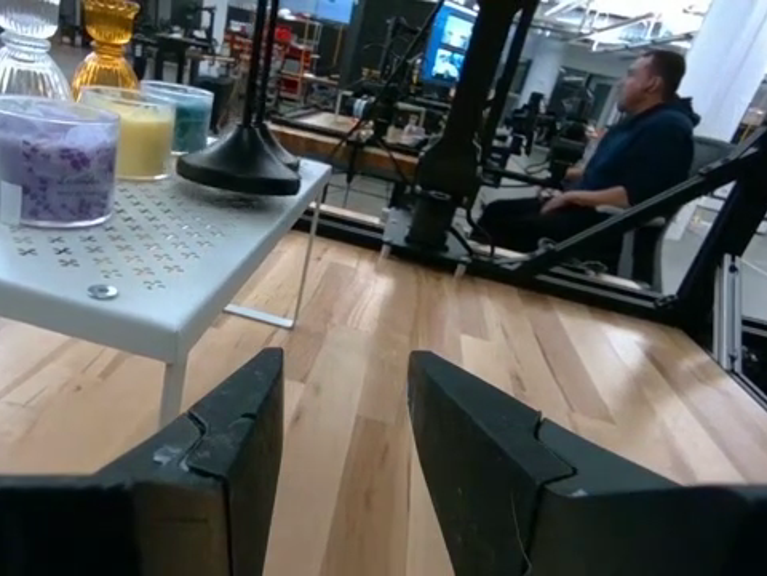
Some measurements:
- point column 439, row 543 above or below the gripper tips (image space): below
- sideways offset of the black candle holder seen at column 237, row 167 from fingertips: 0.052m left
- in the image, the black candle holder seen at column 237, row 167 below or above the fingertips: above
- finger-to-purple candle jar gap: 0.170m
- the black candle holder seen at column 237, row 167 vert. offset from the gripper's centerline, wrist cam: 0.021m up
